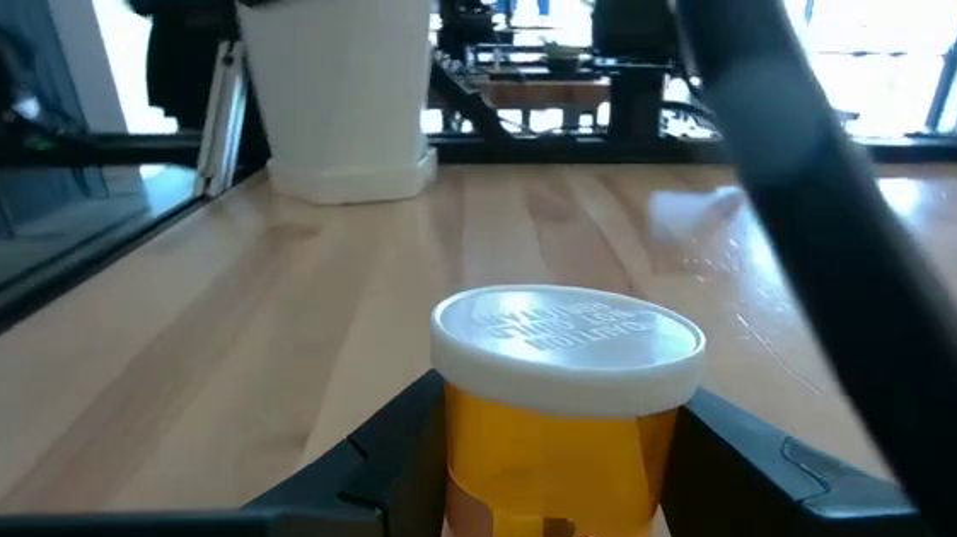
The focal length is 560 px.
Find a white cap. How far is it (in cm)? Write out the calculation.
Pixel: (548, 348)
Opposite edges: (431, 337), (701, 364)
Apparent size = √((701 − 431)² + (364 − 337)²) = 271 px
True size ≈ 3.8 cm
Depth = focal length × true size ÷ apparent size = 560 × 3.8 ÷ 271 = 7.9 cm
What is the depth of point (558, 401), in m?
0.073
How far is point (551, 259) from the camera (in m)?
0.299
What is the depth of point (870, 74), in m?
3.847
